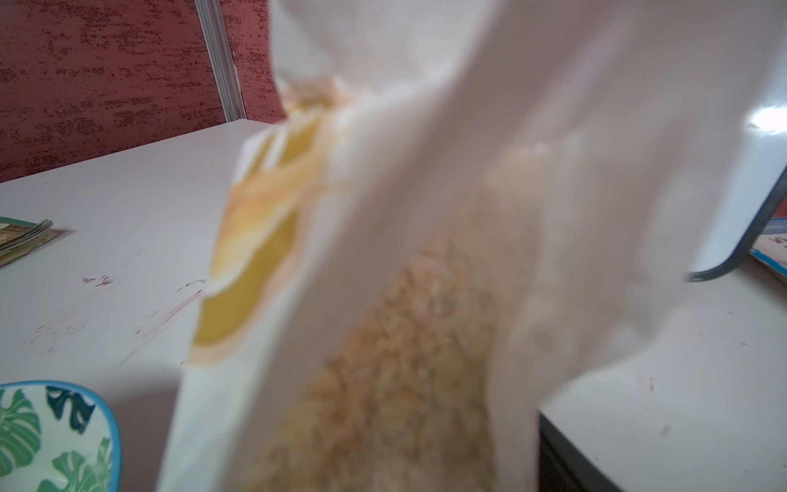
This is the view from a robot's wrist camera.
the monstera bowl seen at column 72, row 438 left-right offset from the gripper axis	Left: 4.9in
